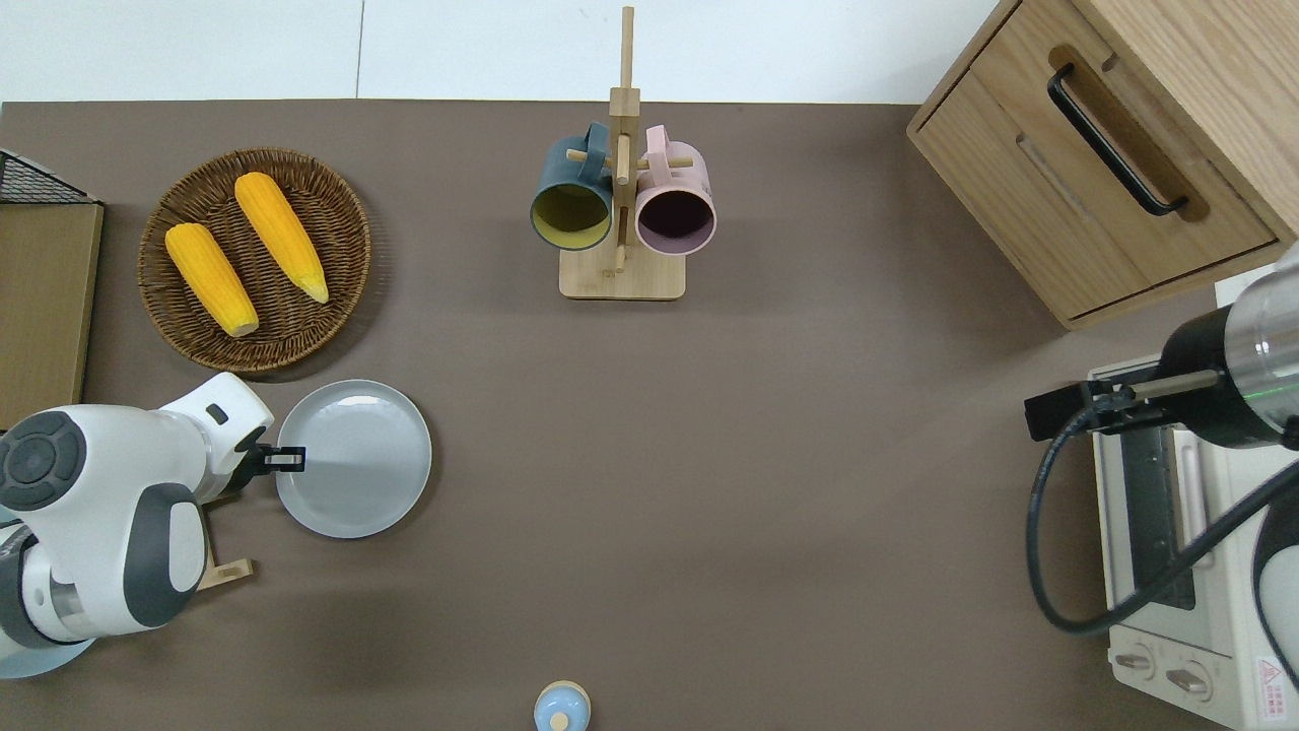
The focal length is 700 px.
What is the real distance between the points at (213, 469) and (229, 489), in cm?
7.1
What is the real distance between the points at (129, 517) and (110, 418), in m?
0.074
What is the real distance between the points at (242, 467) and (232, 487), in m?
0.024
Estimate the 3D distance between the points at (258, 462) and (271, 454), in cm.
3.6
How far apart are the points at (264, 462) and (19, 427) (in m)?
0.244
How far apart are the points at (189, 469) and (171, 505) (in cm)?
6.1
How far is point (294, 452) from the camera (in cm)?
75.1
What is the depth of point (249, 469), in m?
0.698
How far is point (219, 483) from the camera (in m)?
0.646
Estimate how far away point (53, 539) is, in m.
0.489
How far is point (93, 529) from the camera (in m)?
0.498
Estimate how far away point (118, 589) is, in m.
0.505
